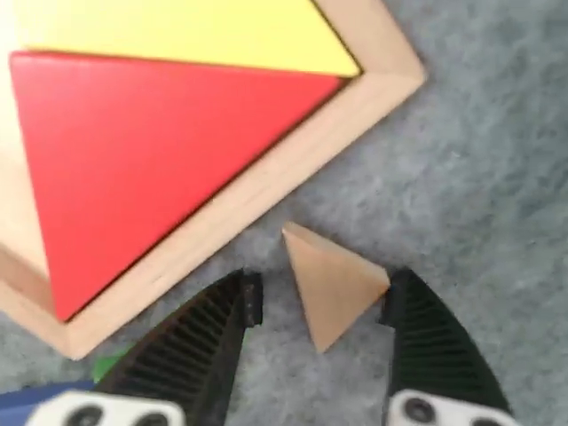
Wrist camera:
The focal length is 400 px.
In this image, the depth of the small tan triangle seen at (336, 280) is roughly 11.0 cm.
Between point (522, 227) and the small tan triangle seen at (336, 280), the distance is 5.4 cm.
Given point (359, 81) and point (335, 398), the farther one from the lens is point (335, 398).
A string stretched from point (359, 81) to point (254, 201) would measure 3.6 cm.
